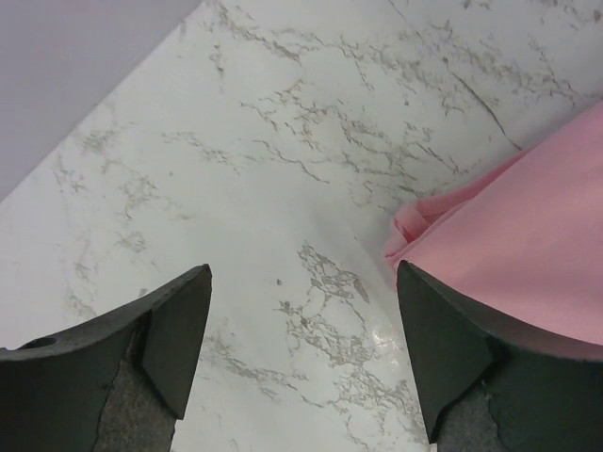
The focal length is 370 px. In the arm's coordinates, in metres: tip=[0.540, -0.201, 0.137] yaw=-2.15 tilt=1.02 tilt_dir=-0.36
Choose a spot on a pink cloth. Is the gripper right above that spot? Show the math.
Pink cloth: pixel (513, 239)
Going straight down, the gripper lands at: (359, 269)
Offset right in the image ≈ 0.093 m
Offset up in the image ≈ 0.017 m
Image right, in the arm's axes = (cos(yaw), sin(yaw)) = (cos(-2.15), sin(-2.15)) = (-0.547, -0.837)
Image up, in the arm's axes = (-sin(yaw), cos(yaw)) = (0.837, -0.547)
Move = offset right × image right + offset up × image up = 0.093 × (-0.547, -0.837) + 0.017 × (0.837, -0.547) = (-0.037, -0.087) m
Target = tip + move = (0.540, -0.201) + (-0.037, -0.087) = (0.503, -0.288) m
Length of the move = √((-0.037)² + (-0.087)²) = 0.095 m
Lined up (within 0.02 m)? 0.095 ≥ 0.02, so no
